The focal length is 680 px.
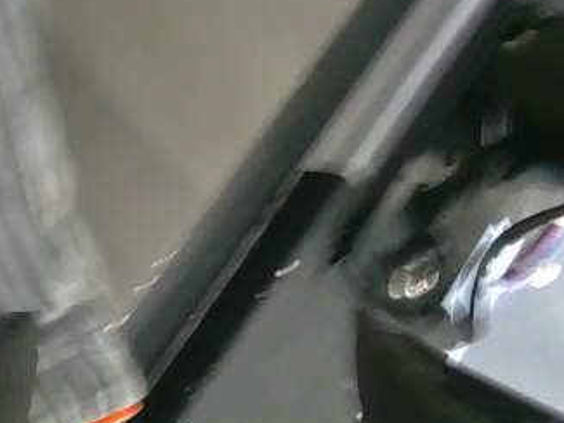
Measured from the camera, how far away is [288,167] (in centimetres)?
23.0

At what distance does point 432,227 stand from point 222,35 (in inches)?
4.60

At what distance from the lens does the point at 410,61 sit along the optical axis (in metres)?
0.245

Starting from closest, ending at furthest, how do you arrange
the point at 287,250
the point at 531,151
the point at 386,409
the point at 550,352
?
the point at 386,409
the point at 287,250
the point at 531,151
the point at 550,352

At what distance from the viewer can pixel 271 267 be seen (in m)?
0.216

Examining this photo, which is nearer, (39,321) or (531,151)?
(39,321)

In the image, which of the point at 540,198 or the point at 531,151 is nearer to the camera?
the point at 531,151

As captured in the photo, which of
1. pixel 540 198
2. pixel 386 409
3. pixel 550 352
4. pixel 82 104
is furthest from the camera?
pixel 550 352

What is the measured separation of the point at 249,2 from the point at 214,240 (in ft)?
0.236

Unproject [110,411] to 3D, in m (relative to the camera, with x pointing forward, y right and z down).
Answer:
(0.157, -0.041, 0.048)

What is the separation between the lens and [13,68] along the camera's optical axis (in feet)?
0.447

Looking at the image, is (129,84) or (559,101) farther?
(559,101)

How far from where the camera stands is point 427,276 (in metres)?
0.261

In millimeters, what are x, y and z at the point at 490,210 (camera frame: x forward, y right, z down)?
(281, 81, 0)

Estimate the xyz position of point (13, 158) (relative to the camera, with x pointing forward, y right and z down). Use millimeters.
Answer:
(141, -58, -12)

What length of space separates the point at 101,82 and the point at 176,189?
0.120ft

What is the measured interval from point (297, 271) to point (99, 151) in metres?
0.085

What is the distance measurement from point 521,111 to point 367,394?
14.6cm

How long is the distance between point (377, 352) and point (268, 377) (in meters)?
0.097

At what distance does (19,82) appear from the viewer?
0.452 ft

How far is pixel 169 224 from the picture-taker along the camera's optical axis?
0.177 m

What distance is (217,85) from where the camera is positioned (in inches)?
7.02

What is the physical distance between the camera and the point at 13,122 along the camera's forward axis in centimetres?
13.9
